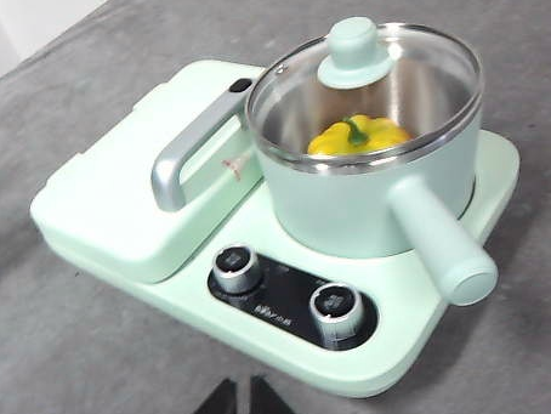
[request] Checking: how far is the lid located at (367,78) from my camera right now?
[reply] 14 inches.
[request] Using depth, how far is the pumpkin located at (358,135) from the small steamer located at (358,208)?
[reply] 3 inches.
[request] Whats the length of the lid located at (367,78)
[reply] 6 inches.
